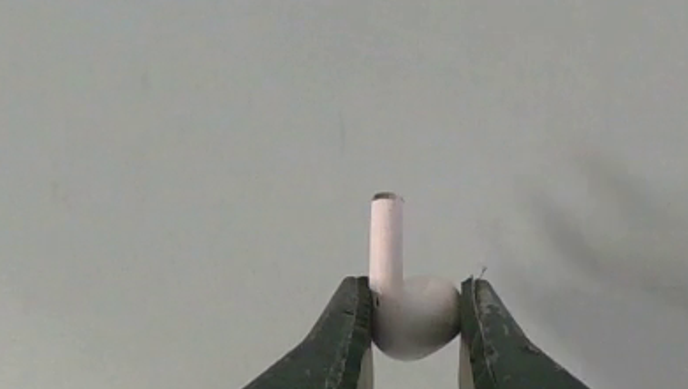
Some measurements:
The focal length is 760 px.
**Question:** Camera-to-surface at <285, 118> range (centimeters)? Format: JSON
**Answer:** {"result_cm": 17.8}

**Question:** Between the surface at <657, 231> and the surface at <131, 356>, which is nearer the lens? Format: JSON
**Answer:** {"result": "surface at <657, 231>"}

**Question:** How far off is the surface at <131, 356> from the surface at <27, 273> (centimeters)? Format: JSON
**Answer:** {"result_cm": 3.4}

